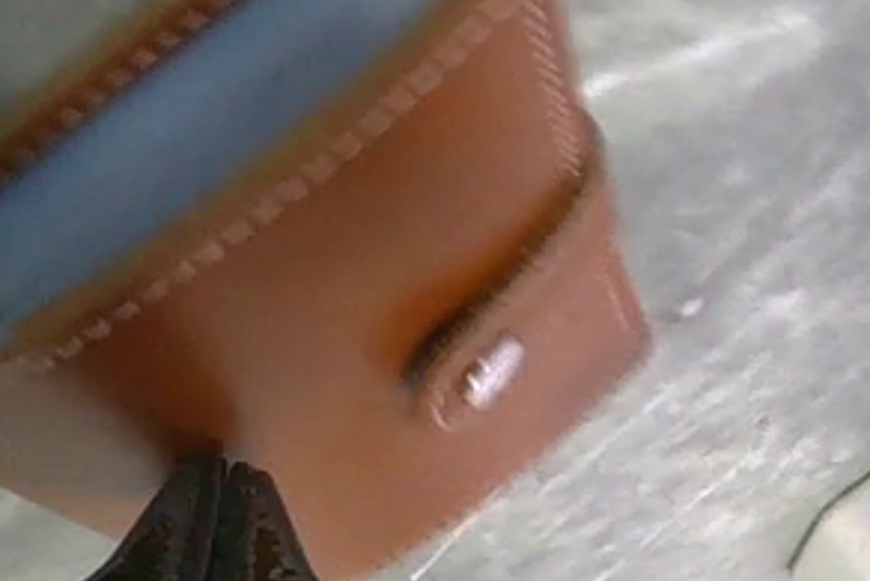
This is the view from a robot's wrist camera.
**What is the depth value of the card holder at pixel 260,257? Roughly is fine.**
around 5in

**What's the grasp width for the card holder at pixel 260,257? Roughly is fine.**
around 3in

